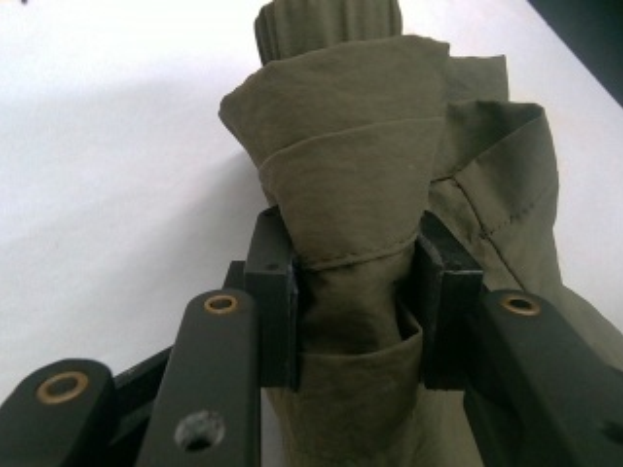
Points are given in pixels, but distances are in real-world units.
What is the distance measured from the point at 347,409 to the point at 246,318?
31 millimetres

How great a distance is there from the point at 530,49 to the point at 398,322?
13.56 inches

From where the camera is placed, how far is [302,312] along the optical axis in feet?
0.294

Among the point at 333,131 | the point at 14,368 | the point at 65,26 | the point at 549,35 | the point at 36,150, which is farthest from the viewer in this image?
the point at 549,35

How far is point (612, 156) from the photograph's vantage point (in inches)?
13.06

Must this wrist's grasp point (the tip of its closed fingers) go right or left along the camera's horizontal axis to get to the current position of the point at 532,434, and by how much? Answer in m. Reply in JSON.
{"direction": "right", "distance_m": 0.021}

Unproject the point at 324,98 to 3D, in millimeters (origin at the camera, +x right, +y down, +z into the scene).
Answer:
(2, -26, 82)

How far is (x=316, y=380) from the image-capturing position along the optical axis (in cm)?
8.4

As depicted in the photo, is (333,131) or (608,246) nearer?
(333,131)

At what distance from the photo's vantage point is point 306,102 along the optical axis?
0.082 m

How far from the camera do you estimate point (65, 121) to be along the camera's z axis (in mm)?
142

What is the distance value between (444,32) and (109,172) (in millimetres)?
250

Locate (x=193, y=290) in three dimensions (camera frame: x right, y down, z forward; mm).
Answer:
(-39, 19, 139)

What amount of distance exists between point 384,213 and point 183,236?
85mm

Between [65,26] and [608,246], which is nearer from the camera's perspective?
[65,26]

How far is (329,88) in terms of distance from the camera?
8.2cm

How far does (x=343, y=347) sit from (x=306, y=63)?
57 millimetres

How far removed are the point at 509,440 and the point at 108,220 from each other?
0.125m

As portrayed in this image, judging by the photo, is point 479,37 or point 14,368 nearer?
point 14,368

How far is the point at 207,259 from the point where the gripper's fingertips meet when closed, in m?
0.055

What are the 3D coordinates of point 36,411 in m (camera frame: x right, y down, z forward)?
(-0.035, 0.023, 0.052)

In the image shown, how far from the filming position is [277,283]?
0.078m

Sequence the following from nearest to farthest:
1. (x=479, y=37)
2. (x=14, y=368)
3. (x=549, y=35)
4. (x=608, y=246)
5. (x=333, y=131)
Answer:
(x=333, y=131)
(x=14, y=368)
(x=608, y=246)
(x=479, y=37)
(x=549, y=35)

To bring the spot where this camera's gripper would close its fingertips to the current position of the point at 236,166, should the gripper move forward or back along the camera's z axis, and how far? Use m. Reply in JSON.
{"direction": "forward", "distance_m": 0.056}

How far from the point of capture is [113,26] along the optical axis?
168mm

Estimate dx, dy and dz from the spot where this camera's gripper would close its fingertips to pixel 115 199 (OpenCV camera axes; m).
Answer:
(-0.072, -0.013, 0.028)

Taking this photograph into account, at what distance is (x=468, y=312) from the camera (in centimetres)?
7.9
